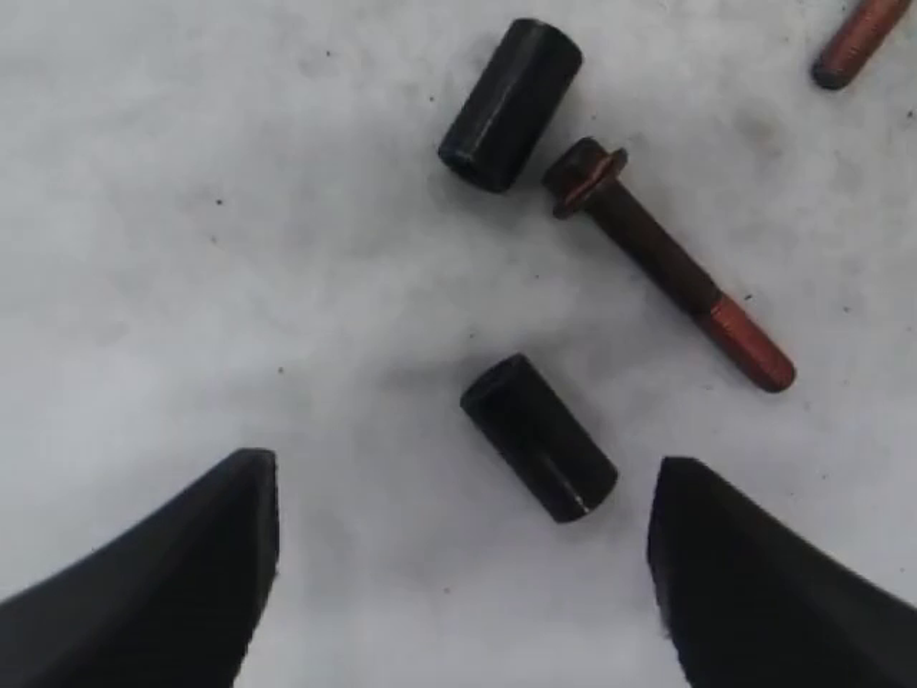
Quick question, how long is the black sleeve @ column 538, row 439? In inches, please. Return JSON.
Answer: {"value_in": 1.5}
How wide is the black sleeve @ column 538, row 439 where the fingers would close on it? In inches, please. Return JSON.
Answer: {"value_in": 0.7}
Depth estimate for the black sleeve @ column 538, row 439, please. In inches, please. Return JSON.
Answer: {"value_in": 5.9}
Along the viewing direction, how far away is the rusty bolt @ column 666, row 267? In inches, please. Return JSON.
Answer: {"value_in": 6.4}
